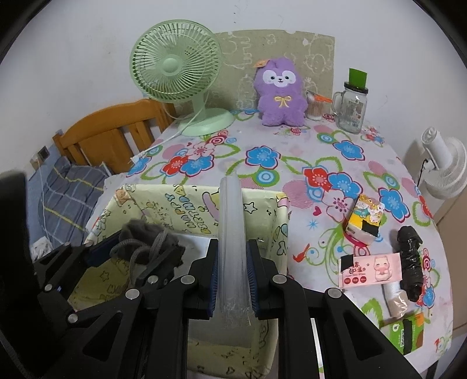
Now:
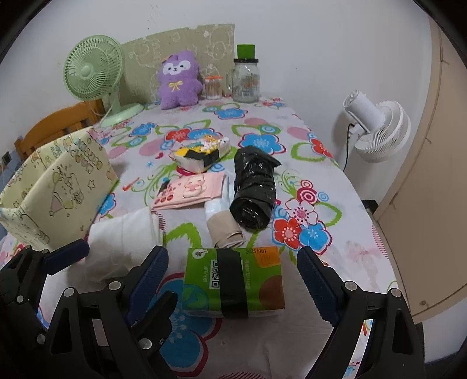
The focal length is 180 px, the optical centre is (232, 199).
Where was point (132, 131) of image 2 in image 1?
[246, 155]
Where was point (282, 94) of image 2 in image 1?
[373, 121]
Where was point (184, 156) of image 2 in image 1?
[362, 229]
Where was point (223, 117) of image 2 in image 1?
[347, 155]
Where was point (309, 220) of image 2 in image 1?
[427, 285]
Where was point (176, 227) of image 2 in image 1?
[364, 303]
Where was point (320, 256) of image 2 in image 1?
[430, 309]
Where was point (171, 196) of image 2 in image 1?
[364, 278]
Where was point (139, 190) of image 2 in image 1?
[318, 263]
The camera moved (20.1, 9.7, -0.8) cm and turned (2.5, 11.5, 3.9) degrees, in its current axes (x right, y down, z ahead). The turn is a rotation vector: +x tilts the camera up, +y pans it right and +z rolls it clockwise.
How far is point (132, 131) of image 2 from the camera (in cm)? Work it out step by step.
In image 1: (246, 155)
Lens distortion: too large to triangulate
Depth by eye ≈ 38.2 cm
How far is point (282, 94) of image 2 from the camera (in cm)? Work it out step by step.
In image 1: (373, 121)
Lens distortion: too large to triangulate
Depth by eye ≈ 58.1 cm
